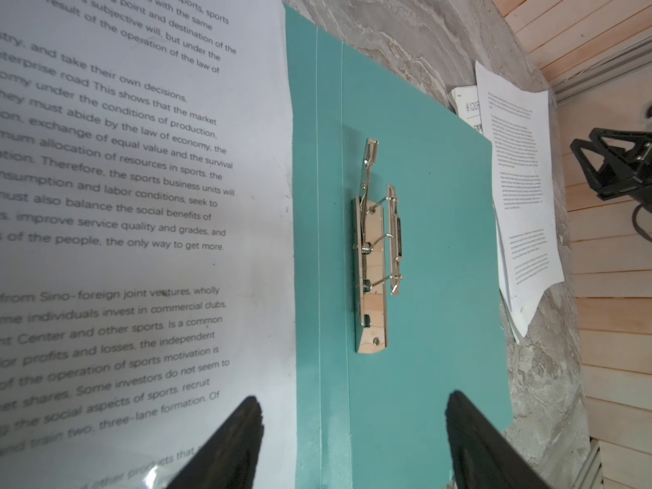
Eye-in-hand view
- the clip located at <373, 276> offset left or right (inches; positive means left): -0.6
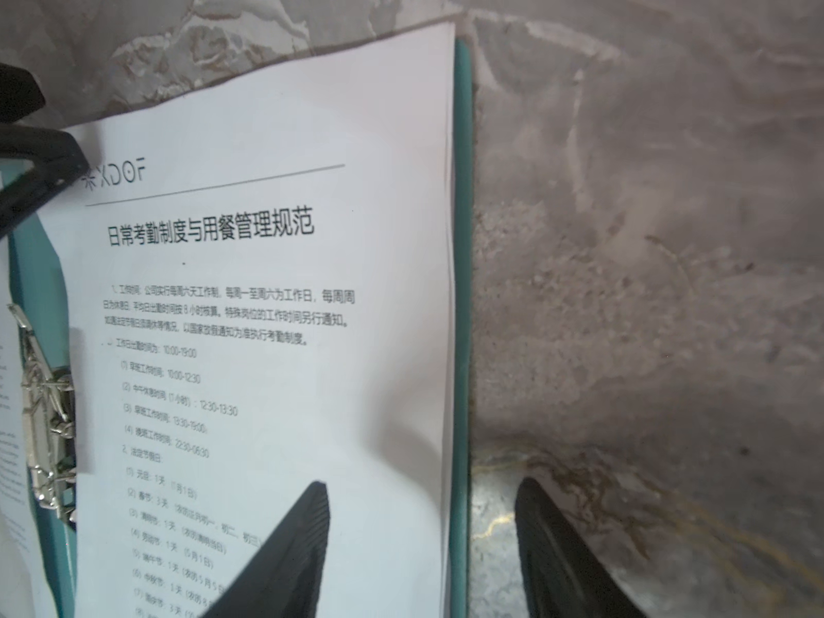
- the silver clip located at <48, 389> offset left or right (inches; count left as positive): +7.7
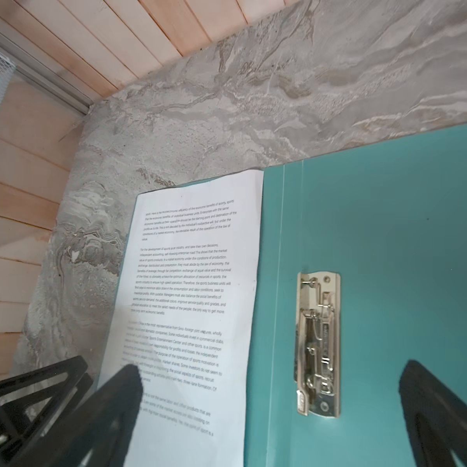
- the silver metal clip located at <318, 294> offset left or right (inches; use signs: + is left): -1.8
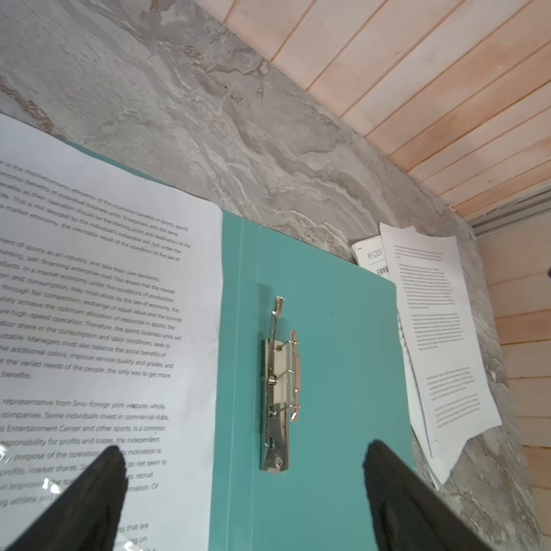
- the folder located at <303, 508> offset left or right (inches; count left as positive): -2.0
